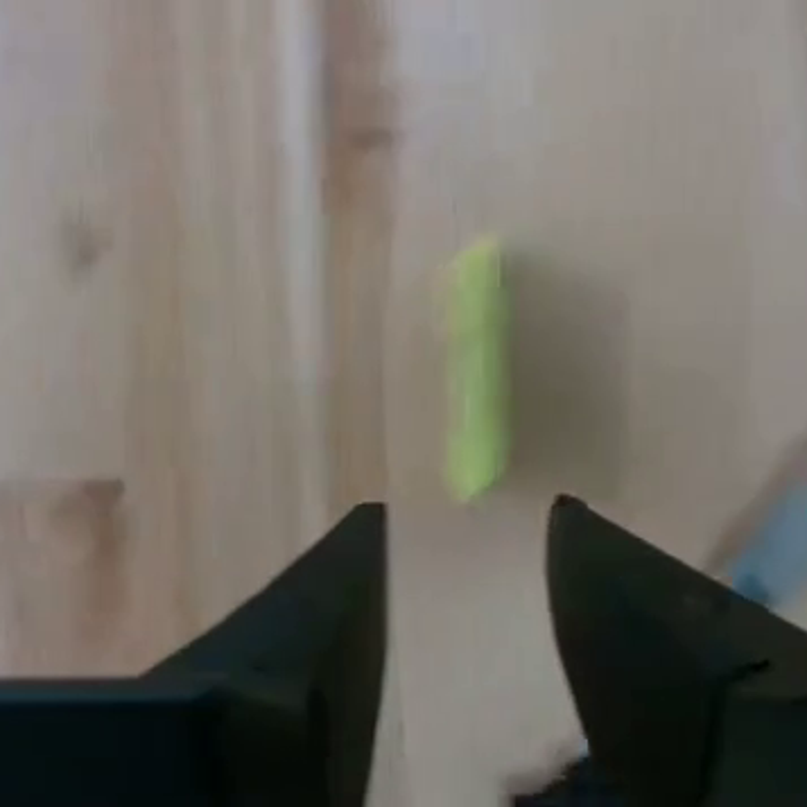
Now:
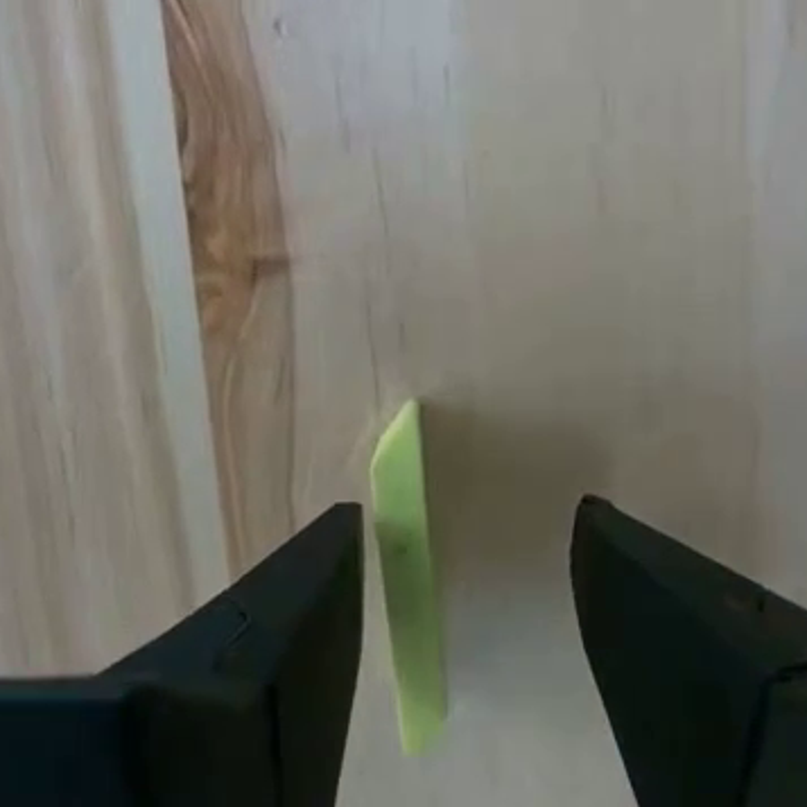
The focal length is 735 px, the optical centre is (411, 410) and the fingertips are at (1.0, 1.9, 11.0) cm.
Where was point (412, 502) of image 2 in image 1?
[481, 315]
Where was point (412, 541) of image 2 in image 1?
[479, 346]
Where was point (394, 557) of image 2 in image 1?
[464, 357]
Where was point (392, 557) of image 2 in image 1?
[462, 357]
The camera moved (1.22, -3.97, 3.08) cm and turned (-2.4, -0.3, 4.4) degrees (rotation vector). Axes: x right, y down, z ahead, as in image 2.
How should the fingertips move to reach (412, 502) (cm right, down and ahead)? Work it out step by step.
In image 1: (481, 315)
Lens distortion: small
With the camera's turn undone = (481, 315) rotated by (2.4, 0.3, -4.4) degrees = (477, 278)
Shift in y = 278 - 502 = -224 px
Pixels from centre = 278 - 410 = -132 px
Depth = (focal length × move down - pixels from centre × move ahead) / shift = (735 × (-3.97) - (-132) × 3.08) / (-224) = (-2917.95 - (-406.56)) / (-224) = -2511.39 / (-224) = 11.2 cm
Right of the camera = (x - centre x) × depth / focal length = (412 - 411) × 11.2 / 735 = 0.0 cm
Down from the camera = (y - centre y) × depth / focal length = (502 - 410) × 11.2 / 735 = 1.4 cm
Offset = (right, down, depth) - fingertips = (0.0, 1.4, 11.2) - (1.0, 1.9, 11.0) = (-1.0, -0.5, 0.2) cm
Between the fingers? yes
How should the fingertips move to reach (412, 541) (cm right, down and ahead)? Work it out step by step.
In image 1: (479, 346)
Lens distortion: small
With the camera's turn undone = (479, 346) rotated by (2.4, 0.3, -4.4) degrees = (477, 310)
Shift in y = 310 - 541 = -231 px
Pixels from centre = 310 - 410 = -100 px
Depth = (focal length × move down - pixels from centre × move ahead) / shift = (735 × (-3.97) - (-100) × 3.08) / (-231) = (-2917.95 - (-308)) / (-231) = -2609.95 / (-231) = 11.3 cm
Right of the camera = (x - centre x) × depth / focal length = (412 - 411) × 11.3 / 735 = 0.0 cm
Down from the camera = (y - centre y) × depth / focal length = (541 - 410) × 11.3 / 735 = 2.0 cm
Offset = (right, down, depth) - fingertips = (0.0, 2.0, 11.3) - (1.0, 1.9, 11.0) = (-1.0, 0.1, 0.3) cm
Between the fingers? yes
